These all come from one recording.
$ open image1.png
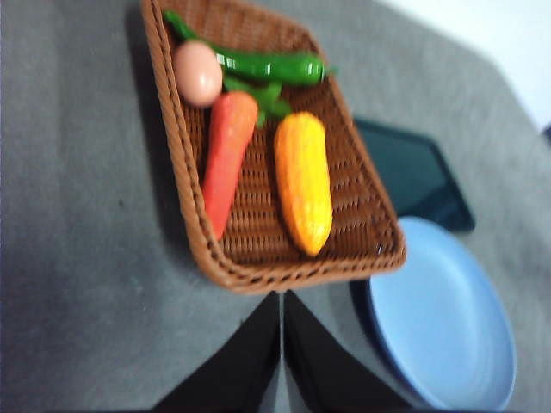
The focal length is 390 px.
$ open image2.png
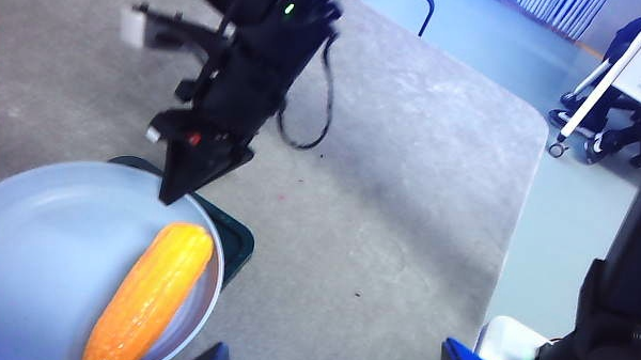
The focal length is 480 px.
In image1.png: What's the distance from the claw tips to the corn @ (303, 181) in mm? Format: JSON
{"value_mm": 210}
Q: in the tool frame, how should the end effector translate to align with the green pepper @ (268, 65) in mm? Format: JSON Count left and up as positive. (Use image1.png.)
{"left_mm": 15, "up_mm": 66}
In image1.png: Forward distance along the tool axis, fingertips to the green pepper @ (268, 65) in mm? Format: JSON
{"value_mm": 313}
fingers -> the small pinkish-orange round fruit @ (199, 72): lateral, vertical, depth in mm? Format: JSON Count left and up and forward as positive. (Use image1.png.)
{"left_mm": 70, "up_mm": 62, "forward_mm": 242}
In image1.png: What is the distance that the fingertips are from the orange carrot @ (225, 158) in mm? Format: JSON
{"value_mm": 201}
